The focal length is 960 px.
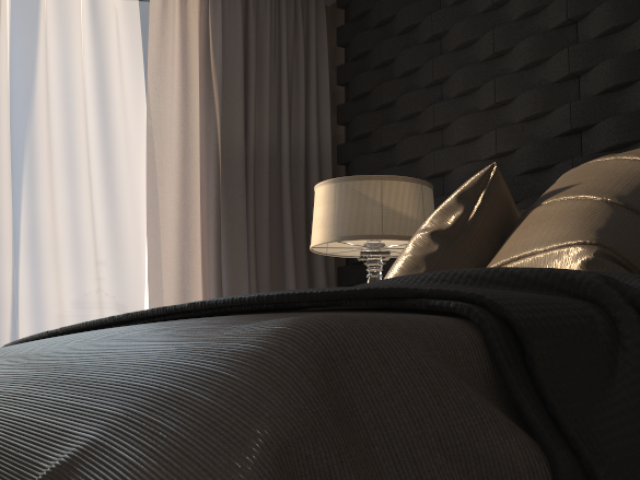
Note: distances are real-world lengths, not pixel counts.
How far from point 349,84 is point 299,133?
0.34 metres

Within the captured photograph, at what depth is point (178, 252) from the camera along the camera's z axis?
13.9 ft

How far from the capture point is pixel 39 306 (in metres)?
3.84

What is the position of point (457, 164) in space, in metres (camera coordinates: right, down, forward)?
(0.56, -0.31, 3.89)

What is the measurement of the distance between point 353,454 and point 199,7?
13.6 ft

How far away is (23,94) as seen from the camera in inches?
155

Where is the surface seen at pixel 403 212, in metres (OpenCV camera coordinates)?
(0.29, -0.09, 3.28)

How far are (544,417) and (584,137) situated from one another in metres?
2.77

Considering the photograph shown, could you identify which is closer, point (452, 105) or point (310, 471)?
point (310, 471)

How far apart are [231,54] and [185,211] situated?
81 cm

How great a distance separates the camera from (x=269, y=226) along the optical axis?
4.49m

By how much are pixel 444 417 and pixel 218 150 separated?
3768 mm

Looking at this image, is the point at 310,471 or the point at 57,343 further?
the point at 57,343

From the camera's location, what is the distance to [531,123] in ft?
11.6

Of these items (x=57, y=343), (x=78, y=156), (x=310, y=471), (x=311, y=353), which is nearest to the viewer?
(x=310, y=471)

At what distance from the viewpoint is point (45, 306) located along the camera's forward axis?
3840 mm

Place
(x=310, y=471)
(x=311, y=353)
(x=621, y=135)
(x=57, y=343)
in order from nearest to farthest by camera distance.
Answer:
1. (x=310, y=471)
2. (x=311, y=353)
3. (x=57, y=343)
4. (x=621, y=135)

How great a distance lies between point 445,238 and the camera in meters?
2.12

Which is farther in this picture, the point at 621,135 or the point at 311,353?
the point at 621,135

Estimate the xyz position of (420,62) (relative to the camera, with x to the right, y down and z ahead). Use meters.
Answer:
(0.44, -0.76, 4.16)

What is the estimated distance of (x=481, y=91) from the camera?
12.4ft

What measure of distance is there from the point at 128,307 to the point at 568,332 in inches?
138

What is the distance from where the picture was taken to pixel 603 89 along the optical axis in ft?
10.4
